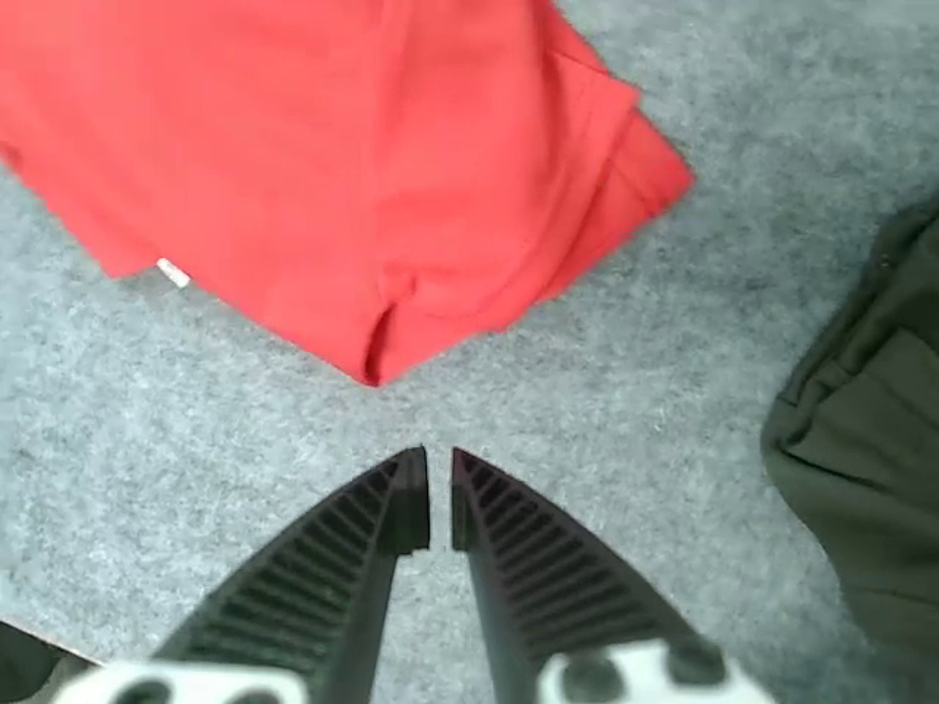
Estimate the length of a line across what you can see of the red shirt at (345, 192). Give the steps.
Physical size ≈ 24.1 cm
Opposite edges: (37, 192), (682, 192)
Size in pixels = 682 − 37 = 645 px
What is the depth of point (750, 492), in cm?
24.3
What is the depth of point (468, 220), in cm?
21.0
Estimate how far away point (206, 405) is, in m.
0.27
